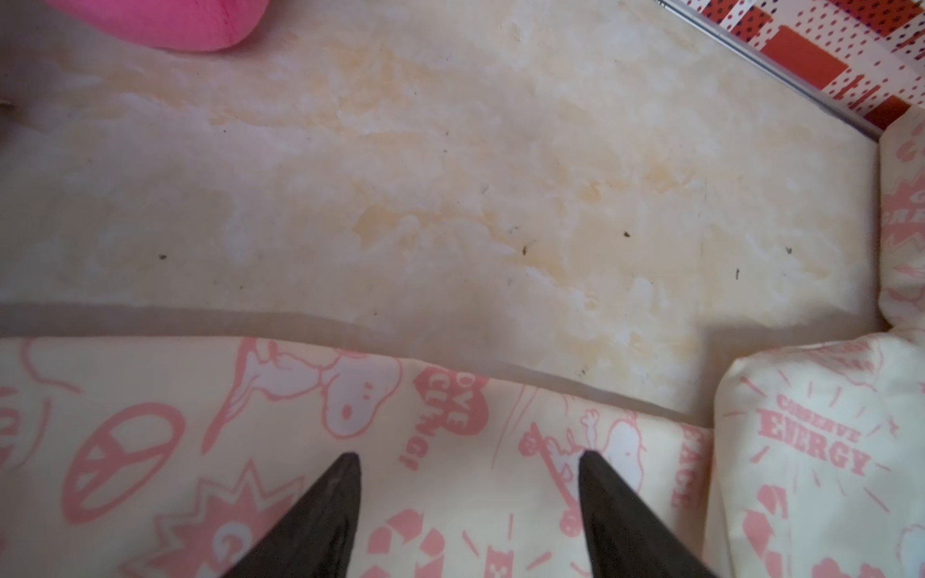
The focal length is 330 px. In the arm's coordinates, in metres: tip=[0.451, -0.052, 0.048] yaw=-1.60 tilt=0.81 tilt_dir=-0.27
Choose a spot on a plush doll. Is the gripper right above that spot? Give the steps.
Plush doll: pixel (181, 25)
Going straight down, the gripper lands at: (450, 455)
Gap right in the picture: about -0.107 m
Gap up in the picture: about 0.142 m
Picture right, in the arm's axes = (cos(yaw), sin(yaw)) = (cos(-1.60), sin(-1.60)) = (-0.029, -1.000)
Picture up, in the arm's axes = (-sin(yaw), cos(yaw)) = (1.000, -0.029)
Move = gap right * picture right + gap up * picture up = -0.107 * (-0.029, -1.000) + 0.142 * (1.000, -0.029) = (0.145, 0.103) m
Goal = tip + move = (0.451, -0.052) + (0.145, 0.103) = (0.596, 0.051) m
Distance to move = sqrt(0.145^2 + 0.103^2) = 0.178 m
Lined up (within 0.02 m)? 0.178 >= 0.02, so no
